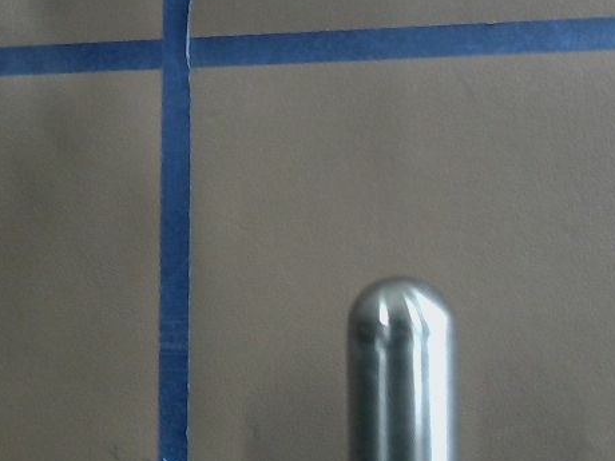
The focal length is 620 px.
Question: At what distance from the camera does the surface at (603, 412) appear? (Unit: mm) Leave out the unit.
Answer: 172

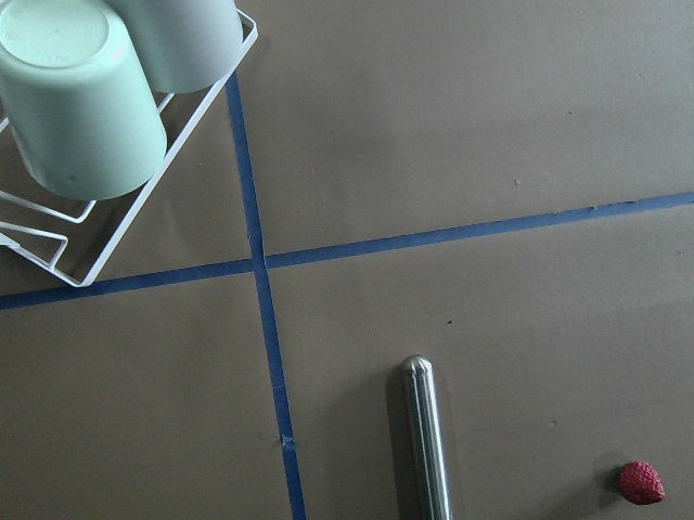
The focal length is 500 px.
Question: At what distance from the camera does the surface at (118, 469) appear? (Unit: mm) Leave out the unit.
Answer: 357

